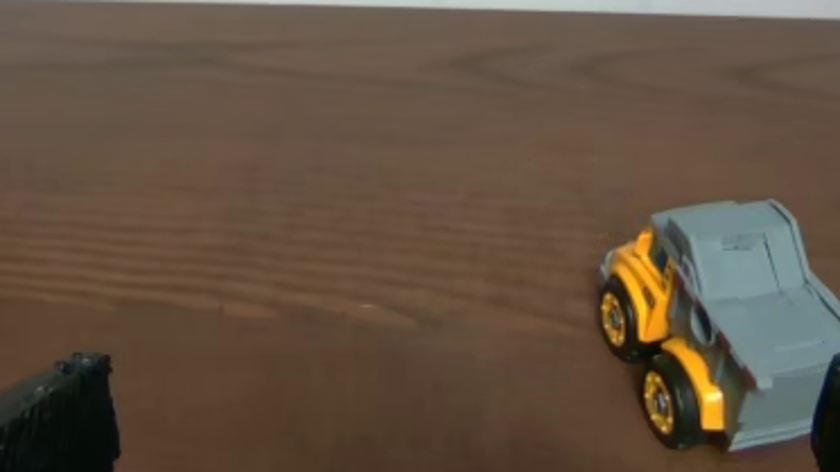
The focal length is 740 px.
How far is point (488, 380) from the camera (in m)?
0.30
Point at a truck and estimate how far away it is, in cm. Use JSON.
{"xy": [723, 312], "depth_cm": 24.6}
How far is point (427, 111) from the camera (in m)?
0.48
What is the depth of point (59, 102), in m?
0.50
